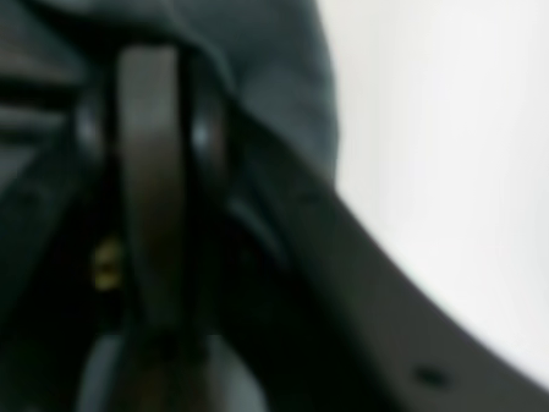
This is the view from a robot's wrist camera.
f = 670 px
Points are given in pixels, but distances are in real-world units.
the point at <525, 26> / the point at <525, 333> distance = 2 inches.
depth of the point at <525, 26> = 5 inches.
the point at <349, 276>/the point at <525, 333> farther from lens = The point at <525, 333>.
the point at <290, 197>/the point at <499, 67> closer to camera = The point at <290, 197>.
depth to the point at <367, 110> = 5 inches.
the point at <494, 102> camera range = 5 inches.
